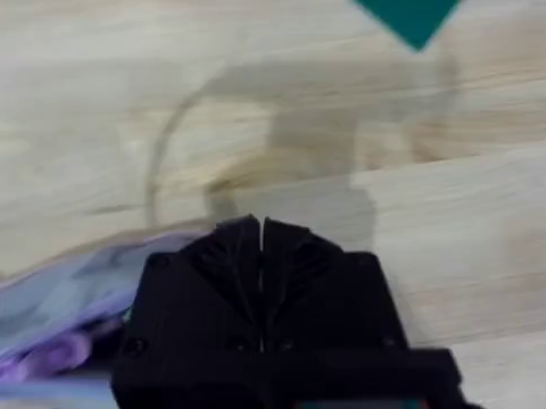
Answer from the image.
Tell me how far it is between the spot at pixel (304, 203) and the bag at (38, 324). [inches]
7.0
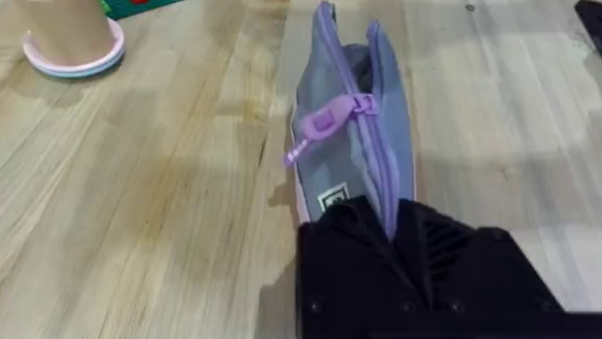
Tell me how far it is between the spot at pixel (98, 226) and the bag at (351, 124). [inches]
7.1
